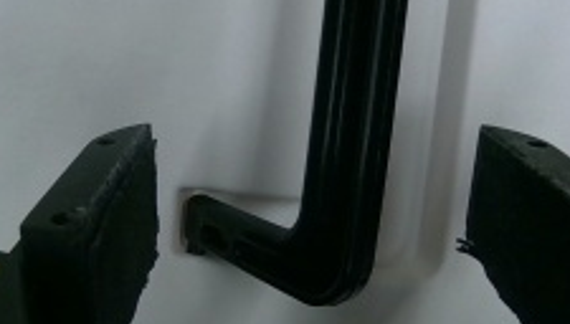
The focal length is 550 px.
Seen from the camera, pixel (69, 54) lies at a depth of 122 mm.
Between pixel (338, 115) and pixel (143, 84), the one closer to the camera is pixel (338, 115).
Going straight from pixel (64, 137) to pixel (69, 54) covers 19 mm.
